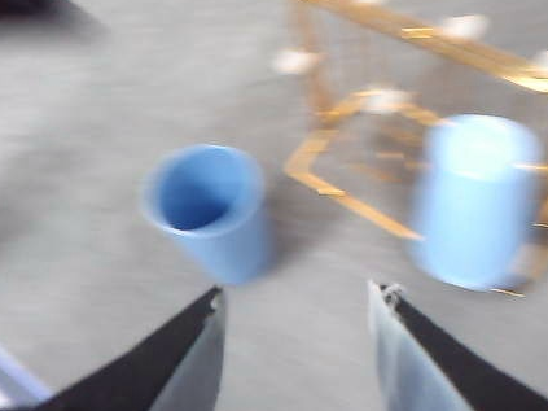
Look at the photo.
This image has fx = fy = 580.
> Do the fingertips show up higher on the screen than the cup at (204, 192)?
No.
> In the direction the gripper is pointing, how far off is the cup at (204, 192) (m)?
0.33 m.
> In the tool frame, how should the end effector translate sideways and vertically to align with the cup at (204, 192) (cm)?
9 cm left, then 11 cm down.
